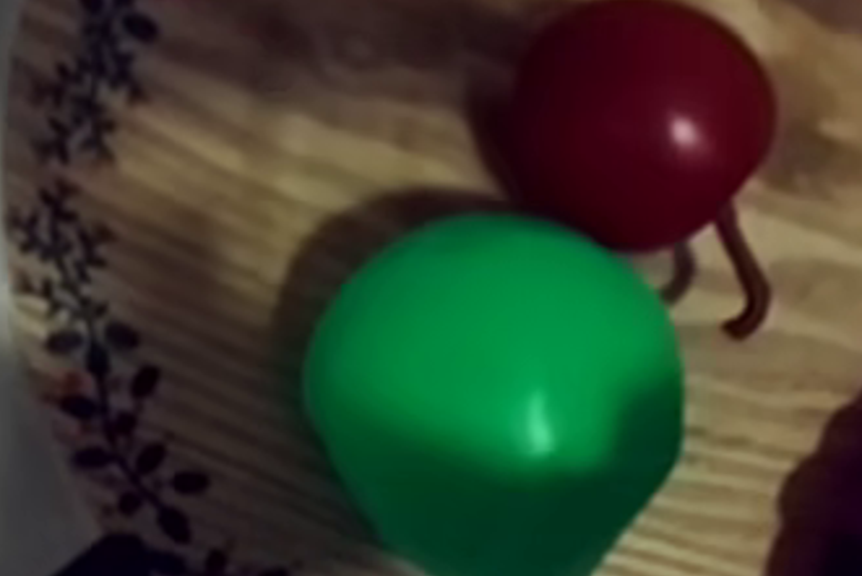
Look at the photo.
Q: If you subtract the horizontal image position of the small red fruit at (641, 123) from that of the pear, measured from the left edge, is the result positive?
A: no
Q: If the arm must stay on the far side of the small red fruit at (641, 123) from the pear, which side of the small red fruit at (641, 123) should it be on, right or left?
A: right
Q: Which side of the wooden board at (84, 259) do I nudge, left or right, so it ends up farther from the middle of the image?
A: right
